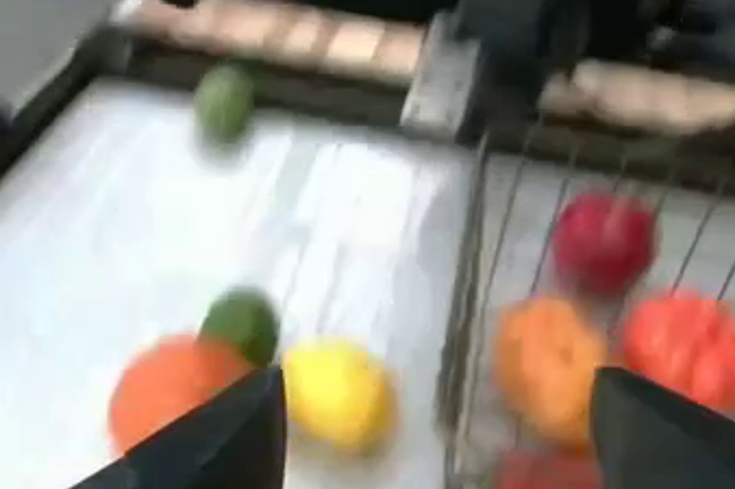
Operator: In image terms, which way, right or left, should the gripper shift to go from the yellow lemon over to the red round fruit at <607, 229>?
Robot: Right
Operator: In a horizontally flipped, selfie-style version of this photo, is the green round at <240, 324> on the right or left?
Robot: Right
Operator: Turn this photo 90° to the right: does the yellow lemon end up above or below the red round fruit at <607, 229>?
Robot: Above
